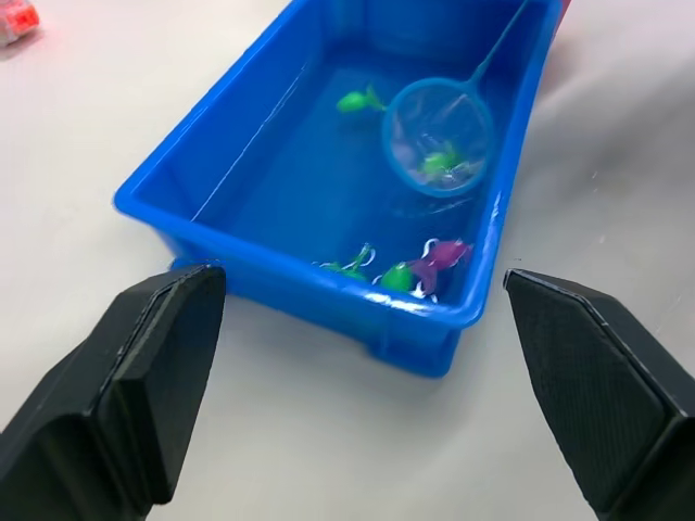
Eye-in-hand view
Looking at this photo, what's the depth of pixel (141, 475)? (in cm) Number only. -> 6.4
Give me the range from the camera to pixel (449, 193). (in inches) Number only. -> 9.9
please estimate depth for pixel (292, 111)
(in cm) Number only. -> 31.5
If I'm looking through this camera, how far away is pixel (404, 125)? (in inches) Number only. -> 10.5
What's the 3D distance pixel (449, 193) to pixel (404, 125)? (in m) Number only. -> 0.054
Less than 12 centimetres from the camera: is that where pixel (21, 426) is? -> Yes.
